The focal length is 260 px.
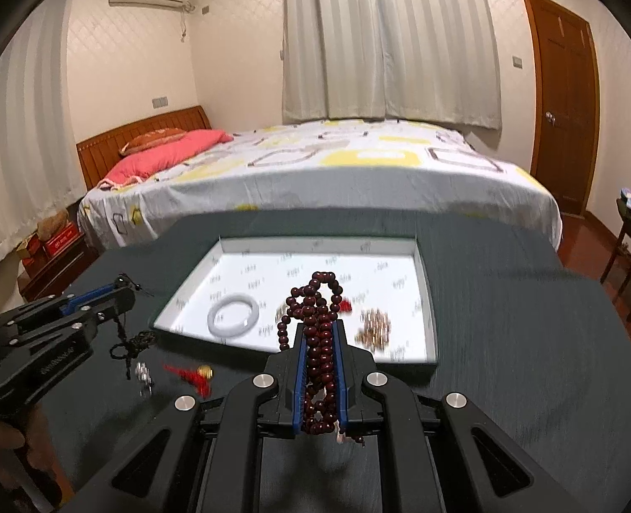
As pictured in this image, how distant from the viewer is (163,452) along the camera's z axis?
44mm

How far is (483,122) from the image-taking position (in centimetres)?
139.4

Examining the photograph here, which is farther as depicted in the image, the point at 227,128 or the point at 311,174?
the point at 227,128

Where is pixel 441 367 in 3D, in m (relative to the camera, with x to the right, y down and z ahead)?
(0.126, 0.109, 0.216)

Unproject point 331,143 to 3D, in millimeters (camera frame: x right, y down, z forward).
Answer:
(60, -435, 919)

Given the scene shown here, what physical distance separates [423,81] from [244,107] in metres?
1.483

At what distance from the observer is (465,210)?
51.5 cm

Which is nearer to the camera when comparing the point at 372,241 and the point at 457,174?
the point at 372,241

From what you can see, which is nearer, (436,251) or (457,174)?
(436,251)

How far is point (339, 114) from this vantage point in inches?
67.29

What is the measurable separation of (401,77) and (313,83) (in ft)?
2.158

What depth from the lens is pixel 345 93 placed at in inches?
62.92

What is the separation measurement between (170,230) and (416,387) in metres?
0.694

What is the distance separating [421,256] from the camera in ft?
1.044

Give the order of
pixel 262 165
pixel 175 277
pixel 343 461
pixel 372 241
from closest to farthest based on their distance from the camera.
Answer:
pixel 343 461 < pixel 372 241 < pixel 175 277 < pixel 262 165

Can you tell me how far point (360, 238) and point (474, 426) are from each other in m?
0.339

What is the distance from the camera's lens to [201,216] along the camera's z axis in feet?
2.229

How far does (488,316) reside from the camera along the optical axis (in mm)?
254

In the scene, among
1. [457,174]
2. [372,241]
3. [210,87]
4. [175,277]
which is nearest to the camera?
[372,241]

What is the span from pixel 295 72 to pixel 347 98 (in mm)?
457

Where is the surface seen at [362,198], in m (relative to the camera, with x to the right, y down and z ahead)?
(0.110, -0.136, 0.581)

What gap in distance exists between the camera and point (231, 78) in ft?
5.833

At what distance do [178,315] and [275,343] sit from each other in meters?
0.159
